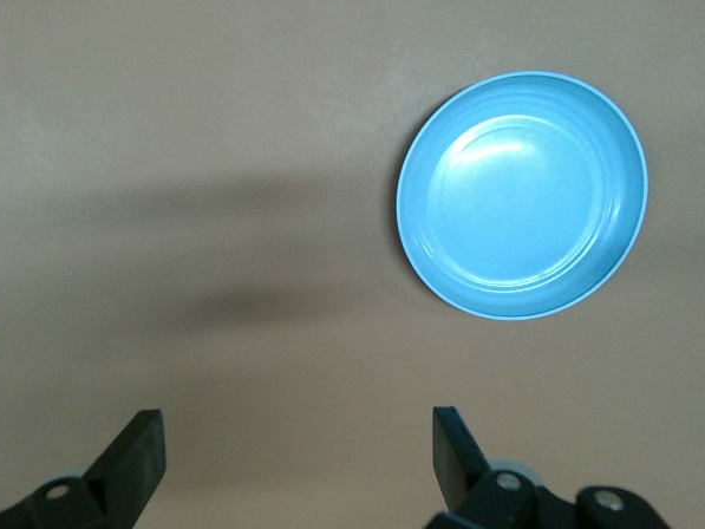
Which way should you move, and how far in each direction, so you point directly at the blue plate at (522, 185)? I need it in centimetres. A rough figure will do. Leave out the unit. Count right and up as positive.
[+17, +9]
Determine the axial distance between the fingertips and the blue plate. I need it in centimetres. A rough figure will do. Leave out the unit.
22
